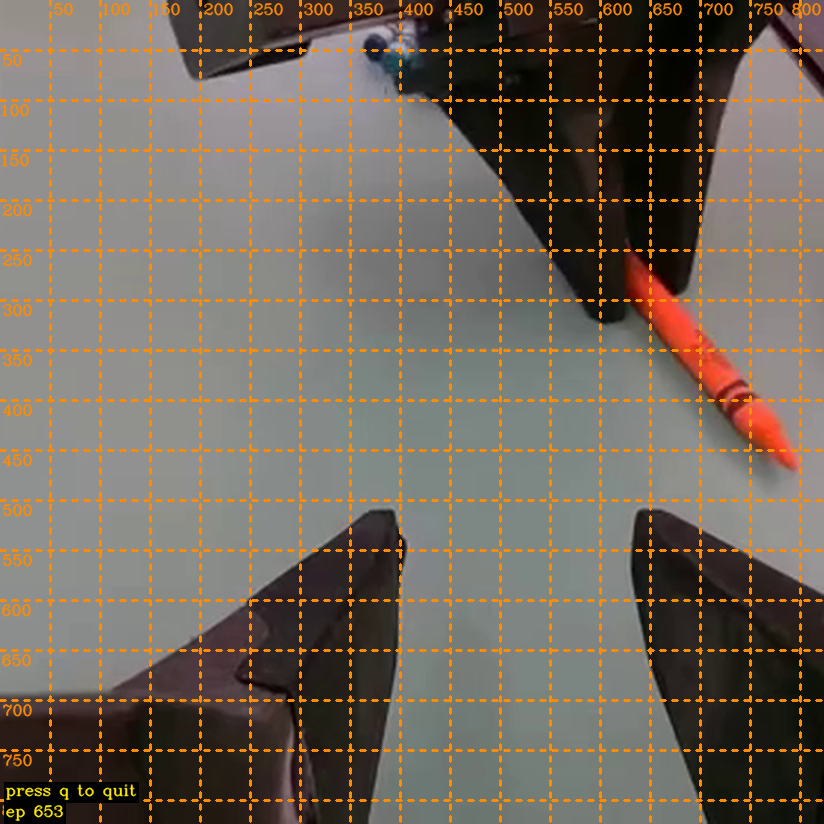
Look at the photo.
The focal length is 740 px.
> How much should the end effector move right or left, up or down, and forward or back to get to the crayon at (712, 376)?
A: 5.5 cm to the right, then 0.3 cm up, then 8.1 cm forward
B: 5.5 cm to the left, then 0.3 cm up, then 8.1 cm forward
A: 5.5 cm to the right, then 0.3 cm up, then 8.1 cm forward
